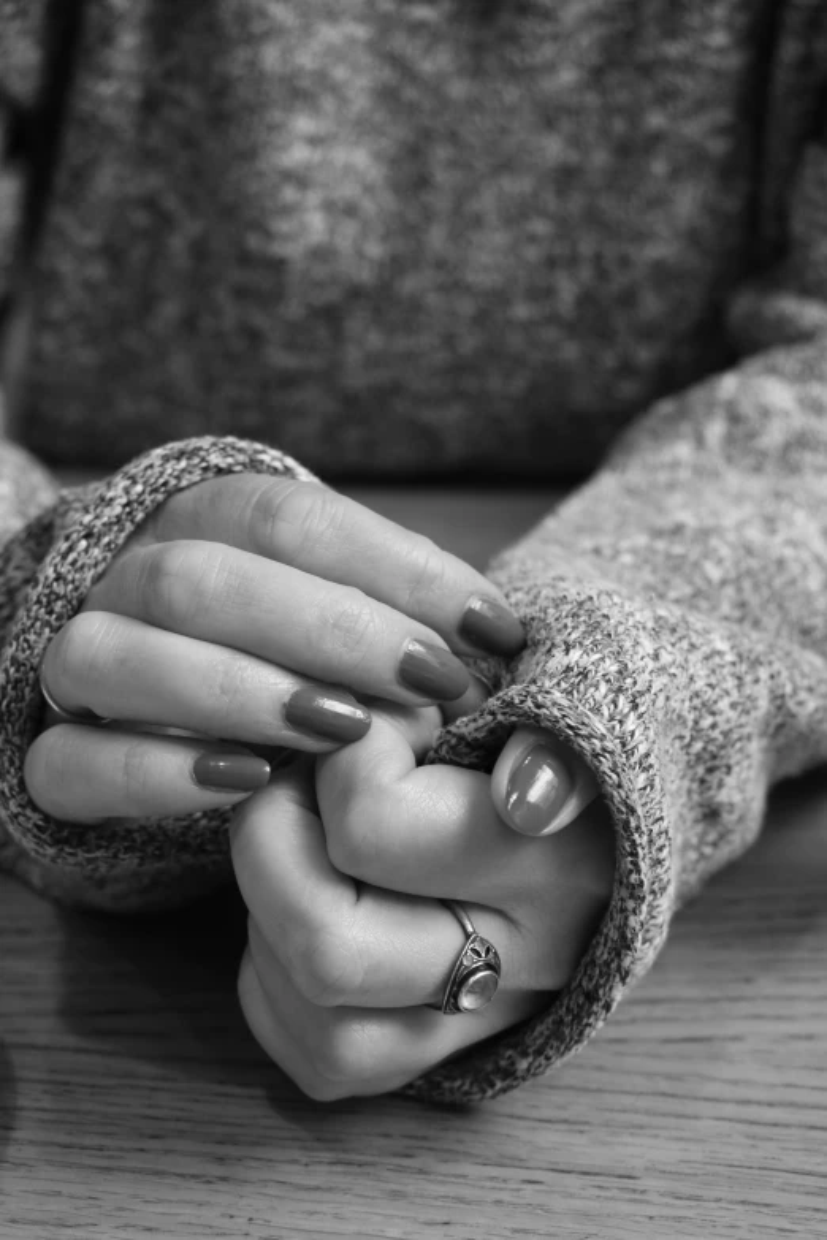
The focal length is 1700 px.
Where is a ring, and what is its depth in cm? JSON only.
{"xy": [471, 969], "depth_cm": 33.5}
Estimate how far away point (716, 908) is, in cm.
40.6
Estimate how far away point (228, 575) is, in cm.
35.0
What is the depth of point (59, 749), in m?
0.353
